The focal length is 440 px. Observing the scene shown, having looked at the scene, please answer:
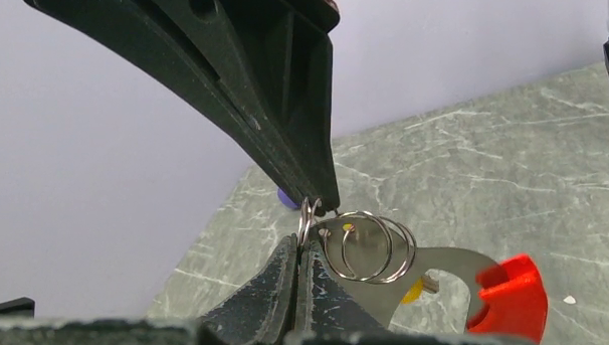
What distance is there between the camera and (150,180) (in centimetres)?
79.8

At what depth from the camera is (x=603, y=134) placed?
0.506 metres

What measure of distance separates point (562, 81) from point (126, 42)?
2.177ft

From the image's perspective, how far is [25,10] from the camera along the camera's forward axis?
2.234 ft

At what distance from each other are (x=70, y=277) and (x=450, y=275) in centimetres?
54.8

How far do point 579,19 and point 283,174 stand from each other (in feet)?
2.236

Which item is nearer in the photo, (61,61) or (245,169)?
(61,61)

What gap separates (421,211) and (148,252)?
1.582 ft

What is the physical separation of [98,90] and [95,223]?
227mm

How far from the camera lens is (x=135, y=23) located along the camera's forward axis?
0.152m

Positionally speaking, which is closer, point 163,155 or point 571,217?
point 571,217

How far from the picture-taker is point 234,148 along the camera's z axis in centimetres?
98.8

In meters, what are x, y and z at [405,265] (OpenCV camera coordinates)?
(0.033, 0.030, 0.138)

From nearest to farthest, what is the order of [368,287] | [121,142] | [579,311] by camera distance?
1. [368,287]
2. [579,311]
3. [121,142]

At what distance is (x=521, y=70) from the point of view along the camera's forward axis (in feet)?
2.353

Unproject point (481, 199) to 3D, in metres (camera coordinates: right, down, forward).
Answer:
(0.218, 0.034, 0.524)

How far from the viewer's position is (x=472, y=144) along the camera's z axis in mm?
627

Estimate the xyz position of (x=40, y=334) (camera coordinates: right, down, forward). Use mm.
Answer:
(-21, 13, 34)

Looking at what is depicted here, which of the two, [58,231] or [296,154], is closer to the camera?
[296,154]

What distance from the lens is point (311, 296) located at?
9.3 cm

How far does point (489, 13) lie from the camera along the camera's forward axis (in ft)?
2.235

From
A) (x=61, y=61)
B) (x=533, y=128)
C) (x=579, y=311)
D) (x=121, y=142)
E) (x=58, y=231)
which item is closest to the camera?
(x=579, y=311)
